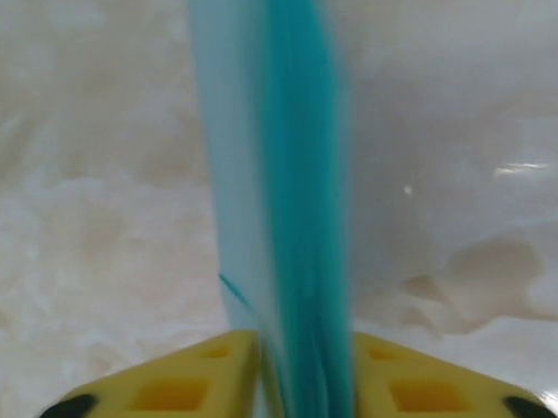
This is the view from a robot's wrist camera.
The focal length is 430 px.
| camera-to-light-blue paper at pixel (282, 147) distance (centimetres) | 14.5 |
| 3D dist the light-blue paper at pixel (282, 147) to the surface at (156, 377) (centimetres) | 9.0 |
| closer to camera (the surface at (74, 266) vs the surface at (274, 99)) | surface at (274, 99) |
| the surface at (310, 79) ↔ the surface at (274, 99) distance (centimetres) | 1.4 |
